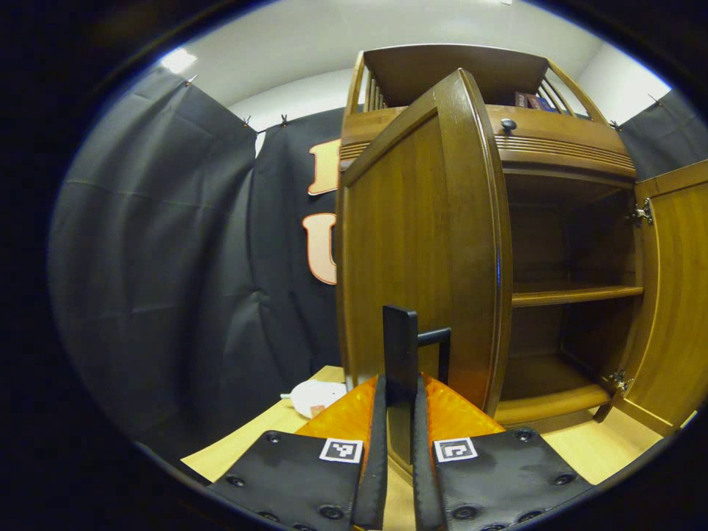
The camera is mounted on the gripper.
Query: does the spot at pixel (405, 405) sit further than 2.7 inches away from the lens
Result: Yes.
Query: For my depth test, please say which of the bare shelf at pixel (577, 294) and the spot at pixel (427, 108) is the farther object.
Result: The bare shelf at pixel (577, 294).
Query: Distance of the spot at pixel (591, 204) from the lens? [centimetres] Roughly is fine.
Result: 34 centimetres.
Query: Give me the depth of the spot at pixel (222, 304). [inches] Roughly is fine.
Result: 33 inches.
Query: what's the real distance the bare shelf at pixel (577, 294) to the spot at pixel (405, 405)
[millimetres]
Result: 349 millimetres.
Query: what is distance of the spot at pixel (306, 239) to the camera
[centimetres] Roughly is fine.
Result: 99 centimetres.
